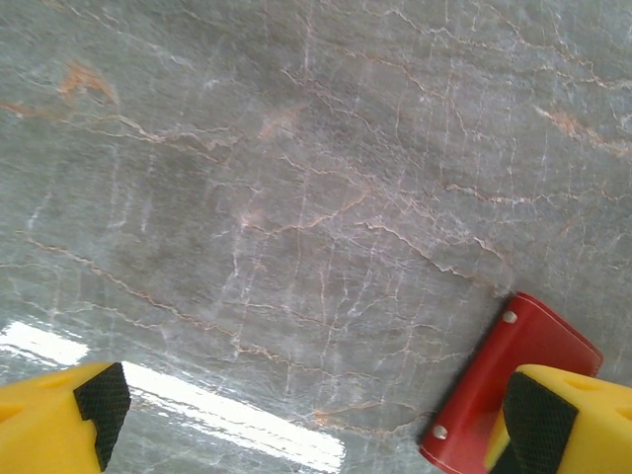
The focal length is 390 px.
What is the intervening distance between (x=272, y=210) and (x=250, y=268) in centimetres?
2.7

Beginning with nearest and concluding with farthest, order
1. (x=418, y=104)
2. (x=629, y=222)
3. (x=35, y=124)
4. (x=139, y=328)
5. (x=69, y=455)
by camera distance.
1. (x=69, y=455)
2. (x=35, y=124)
3. (x=139, y=328)
4. (x=418, y=104)
5. (x=629, y=222)

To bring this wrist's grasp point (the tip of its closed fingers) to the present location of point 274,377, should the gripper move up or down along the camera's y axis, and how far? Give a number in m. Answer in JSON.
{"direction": "down", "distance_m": 0.032}

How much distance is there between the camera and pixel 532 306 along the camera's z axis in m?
0.21

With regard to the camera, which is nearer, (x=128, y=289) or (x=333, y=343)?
(x=128, y=289)

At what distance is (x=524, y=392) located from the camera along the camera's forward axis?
3.40 inches

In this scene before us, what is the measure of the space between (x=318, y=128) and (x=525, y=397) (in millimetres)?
131

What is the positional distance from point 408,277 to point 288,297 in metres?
0.06

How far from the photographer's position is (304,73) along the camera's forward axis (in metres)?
0.17

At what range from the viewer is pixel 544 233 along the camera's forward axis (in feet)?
0.73

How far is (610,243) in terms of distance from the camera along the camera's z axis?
24.2 cm

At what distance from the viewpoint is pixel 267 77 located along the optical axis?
165 mm

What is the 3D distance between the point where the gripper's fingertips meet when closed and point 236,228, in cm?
9.2

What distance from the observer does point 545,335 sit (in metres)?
0.21

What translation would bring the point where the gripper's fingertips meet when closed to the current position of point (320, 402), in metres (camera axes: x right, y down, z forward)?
(0.003, 0.048, 0.101)

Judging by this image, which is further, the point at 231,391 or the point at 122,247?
the point at 231,391

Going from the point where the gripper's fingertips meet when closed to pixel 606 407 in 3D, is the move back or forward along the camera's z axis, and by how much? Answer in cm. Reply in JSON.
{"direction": "back", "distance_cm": 2.5}

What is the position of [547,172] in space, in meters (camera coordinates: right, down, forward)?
(0.134, -0.037, 0.219)

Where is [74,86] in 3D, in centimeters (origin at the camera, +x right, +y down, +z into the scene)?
(-8.9, -5.7, 14.4)

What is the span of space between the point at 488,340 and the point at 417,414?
0.06 m

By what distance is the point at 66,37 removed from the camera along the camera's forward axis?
0.464 ft

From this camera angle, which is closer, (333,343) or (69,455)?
(69,455)

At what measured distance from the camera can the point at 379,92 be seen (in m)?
0.18

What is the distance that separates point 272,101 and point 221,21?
37 mm

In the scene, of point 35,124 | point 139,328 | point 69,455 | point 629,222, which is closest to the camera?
point 69,455

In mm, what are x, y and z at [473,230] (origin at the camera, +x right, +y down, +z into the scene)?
(87, -4, 208)

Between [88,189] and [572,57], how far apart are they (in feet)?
0.83
